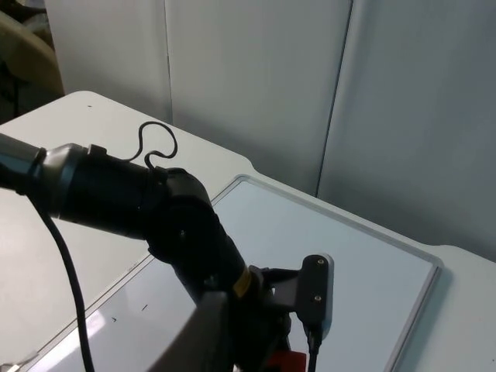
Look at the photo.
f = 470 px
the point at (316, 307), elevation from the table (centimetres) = 23
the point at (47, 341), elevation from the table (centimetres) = 0
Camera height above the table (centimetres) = 55
